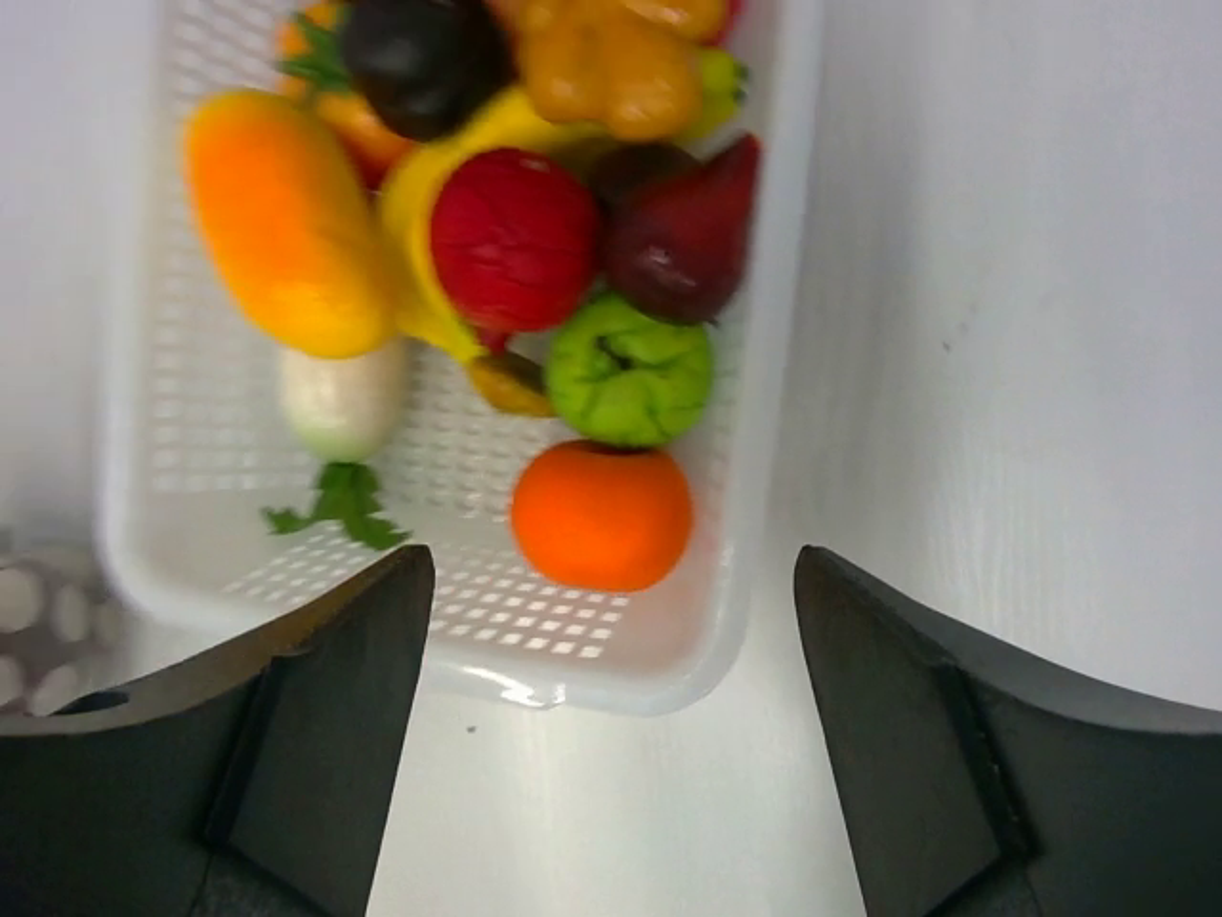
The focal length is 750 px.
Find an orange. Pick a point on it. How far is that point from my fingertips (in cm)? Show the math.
Where the fingertips would meet: pixel (609, 564), depth ~ 14.9 cm
Orange: pixel (600, 511), depth ~ 28.2 cm
Ahead = object depth - fingertip depth = 28.2 - 14.9 = 13.3 cm
Right of the fingertips ~ -0.5 cm
Down from the fingertips ~ -0.3 cm
Total distance = sqrt(ahead**2 + right**2 + down**2) = sqrt(13.3**2 + (-0.5)**2 + (-0.3)**2) = 13.3 cm
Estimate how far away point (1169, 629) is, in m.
0.31
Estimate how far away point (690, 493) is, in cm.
29.7
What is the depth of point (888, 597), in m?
0.11
